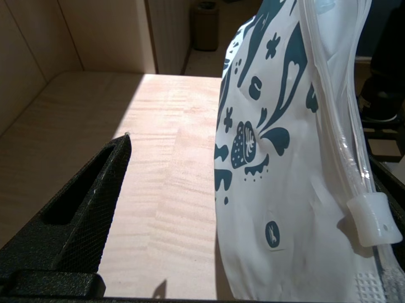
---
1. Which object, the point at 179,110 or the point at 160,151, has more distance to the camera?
the point at 179,110
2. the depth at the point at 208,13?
182 centimetres
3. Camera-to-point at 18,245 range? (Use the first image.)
7 centimetres
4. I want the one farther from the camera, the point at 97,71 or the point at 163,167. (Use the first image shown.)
the point at 97,71
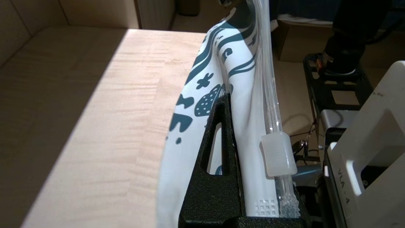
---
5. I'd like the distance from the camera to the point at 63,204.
22 centimetres
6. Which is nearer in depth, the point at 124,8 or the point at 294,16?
the point at 124,8
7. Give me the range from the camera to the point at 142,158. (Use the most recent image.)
25 centimetres
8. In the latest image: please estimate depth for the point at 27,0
38 centimetres
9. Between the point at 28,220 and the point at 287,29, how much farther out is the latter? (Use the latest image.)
114 centimetres
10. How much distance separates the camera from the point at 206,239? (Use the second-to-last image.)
26 centimetres
